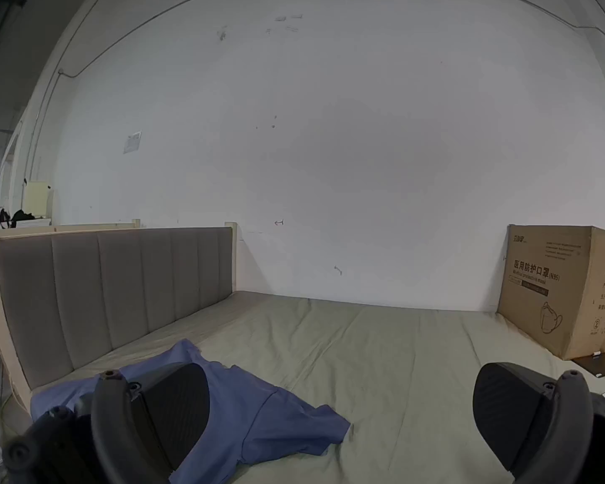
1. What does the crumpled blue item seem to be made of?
It seems to be made of fabric.
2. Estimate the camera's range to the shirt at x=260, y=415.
around 0.40 m
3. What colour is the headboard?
Grey
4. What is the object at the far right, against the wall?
It is a brown box with dark printing on it.
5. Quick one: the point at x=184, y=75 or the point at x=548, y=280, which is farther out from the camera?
the point at x=184, y=75
